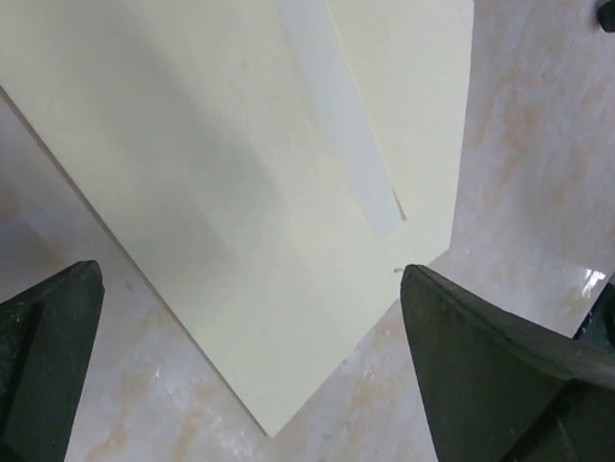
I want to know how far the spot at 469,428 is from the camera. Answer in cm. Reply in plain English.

The depth of the spot at 469,428 is 10.9 cm.

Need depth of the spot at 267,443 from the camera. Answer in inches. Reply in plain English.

The spot at 267,443 is at a depth of 9.0 in.

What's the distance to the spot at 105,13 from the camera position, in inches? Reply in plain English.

The spot at 105,13 appears at a camera distance of 5.5 in.

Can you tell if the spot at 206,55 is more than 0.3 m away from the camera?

no

